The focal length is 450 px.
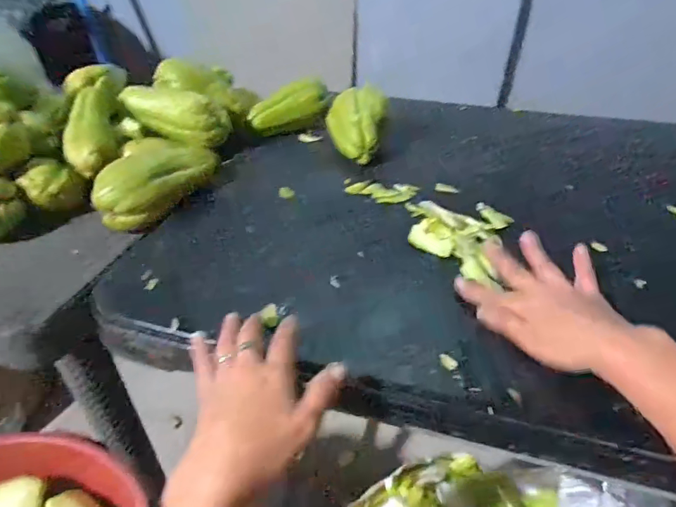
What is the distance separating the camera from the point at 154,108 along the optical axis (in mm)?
653

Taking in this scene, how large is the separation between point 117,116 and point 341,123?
0.365m

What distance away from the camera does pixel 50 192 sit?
1.916 ft

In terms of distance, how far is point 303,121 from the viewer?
790mm

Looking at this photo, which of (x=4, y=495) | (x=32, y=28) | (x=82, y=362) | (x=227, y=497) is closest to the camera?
(x=227, y=497)

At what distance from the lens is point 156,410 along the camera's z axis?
815mm

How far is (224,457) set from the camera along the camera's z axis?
28.7cm

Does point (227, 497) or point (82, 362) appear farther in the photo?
point (82, 362)

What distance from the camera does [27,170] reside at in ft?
1.877

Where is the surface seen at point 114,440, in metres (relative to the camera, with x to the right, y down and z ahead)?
(-0.376, 0.315, 0.741)

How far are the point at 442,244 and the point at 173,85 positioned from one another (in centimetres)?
47.7

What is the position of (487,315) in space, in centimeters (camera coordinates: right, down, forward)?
(13.8, 5.8, 42.3)

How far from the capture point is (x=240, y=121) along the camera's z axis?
74.2 centimetres

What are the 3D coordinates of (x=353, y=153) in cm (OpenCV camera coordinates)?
(2.4, -15.0, 67.4)

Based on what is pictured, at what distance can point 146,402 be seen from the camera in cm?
80.0

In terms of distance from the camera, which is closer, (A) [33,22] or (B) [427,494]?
(B) [427,494]

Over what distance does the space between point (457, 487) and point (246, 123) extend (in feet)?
2.102

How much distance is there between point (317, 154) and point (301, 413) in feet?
1.631

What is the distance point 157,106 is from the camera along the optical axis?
653 mm

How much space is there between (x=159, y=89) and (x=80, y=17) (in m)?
1.049

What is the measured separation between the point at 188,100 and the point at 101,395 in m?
0.494

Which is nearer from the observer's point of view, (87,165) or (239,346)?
(239,346)

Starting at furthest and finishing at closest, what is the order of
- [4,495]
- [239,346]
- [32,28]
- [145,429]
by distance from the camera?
[32,28]
[145,429]
[4,495]
[239,346]
